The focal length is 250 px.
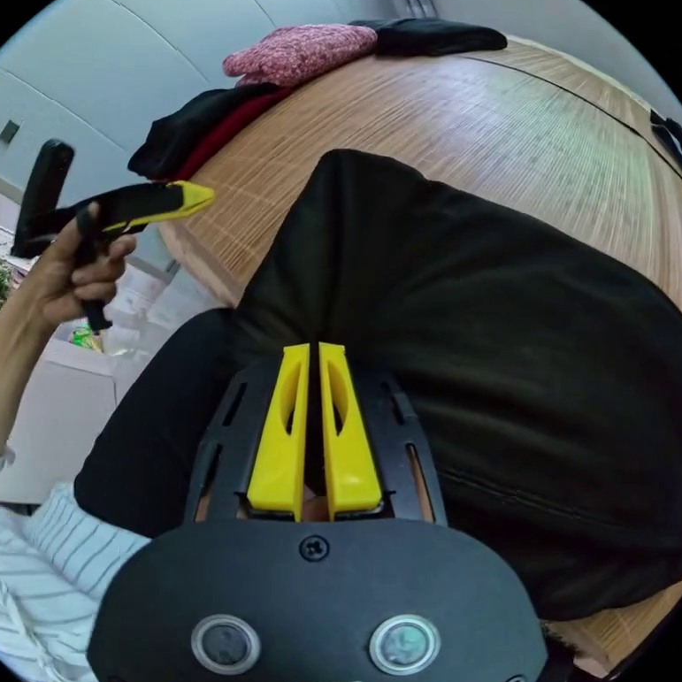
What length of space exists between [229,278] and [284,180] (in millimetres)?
194

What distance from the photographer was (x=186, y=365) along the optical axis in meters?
0.270

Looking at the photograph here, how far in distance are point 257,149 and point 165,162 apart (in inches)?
12.08

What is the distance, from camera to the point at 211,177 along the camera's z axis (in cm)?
48.4

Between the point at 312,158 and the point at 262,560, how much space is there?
18.85 inches

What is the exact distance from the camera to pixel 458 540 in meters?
0.043

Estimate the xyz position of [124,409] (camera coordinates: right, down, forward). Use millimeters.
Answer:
(-299, 90, 251)

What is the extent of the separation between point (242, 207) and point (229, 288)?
17.1 centimetres

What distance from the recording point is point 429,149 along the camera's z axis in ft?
0.935

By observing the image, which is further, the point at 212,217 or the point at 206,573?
the point at 212,217

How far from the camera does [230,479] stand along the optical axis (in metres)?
0.059

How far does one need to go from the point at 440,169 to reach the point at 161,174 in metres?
0.715

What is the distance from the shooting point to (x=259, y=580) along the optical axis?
0.033m

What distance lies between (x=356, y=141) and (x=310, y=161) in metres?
0.084

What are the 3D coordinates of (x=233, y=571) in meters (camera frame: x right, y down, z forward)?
(-0.021, 0.048, 0.034)

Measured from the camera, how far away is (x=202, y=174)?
521 mm

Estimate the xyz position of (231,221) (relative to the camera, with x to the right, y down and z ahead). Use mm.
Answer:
(-182, -208, 374)

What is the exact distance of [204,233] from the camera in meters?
0.395

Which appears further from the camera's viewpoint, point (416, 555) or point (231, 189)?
point (231, 189)

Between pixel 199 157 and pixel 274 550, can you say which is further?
pixel 199 157

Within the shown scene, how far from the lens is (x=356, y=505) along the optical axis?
0.189 ft
